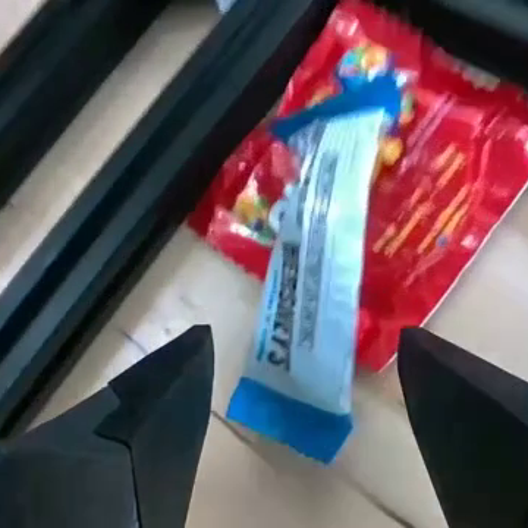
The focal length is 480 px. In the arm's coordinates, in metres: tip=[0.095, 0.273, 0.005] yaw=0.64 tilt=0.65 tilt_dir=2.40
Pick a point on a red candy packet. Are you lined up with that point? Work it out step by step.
Red candy packet: at (465, 147)
Spot straight below the gripper: (312, 351)
Gap right in the picture ≈ 0.041 m
Gap up in the picture ≈ 0.052 m
Picture right, in the arm's axes = (cos(yaw), sin(yaw)) = (cos(0.64), sin(0.64)) = (0.802, 0.597)
Picture up, in the arm's axes = (-sin(yaw), cos(yaw)) = (-0.597, 0.802)
Move = gap right × picture right + gap up × picture up = 0.041 × (0.802, 0.597) + 0.052 × (-0.597, 0.802) = (0.002, 0.066) m
New position = tip + move = (0.095, 0.273) + (0.002, 0.066) = (0.097, 0.339) m
Distance to move = √(0.002² + 0.066²) = 0.066 m
Lined up (within 0.02 m)? 0.066 ≥ 0.02, so no
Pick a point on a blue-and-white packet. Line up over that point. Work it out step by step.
Blue-and-white packet: at (289, 402)
Spot straight below the gripper: (312, 351)
Gap right in the picture ≈ -0.006 m
Gap up in the picture ≈ -0.012 m
Picture right, in the arm's axes = (cos(yaw), sin(yaw)) = (cos(0.64), sin(0.64)) = (0.802, 0.597)
Picture up, in the arm's axes = (-sin(yaw), cos(yaw)) = (-0.597, 0.802)
Move = gap right × picture right + gap up × picture up = -0.006 × (0.802, 0.597) + (-0.012) × (-0.597, 0.802) = (0.002, -0.013) m
New position = tip + move = (0.095, 0.273) + (0.002, -0.013) = (0.097, 0.260) m
Distance to move = √(0.002² + (-0.013)²) = 0.013 m
Lined up already (within 0.02 m)? 0.013 < 0.02, so yes
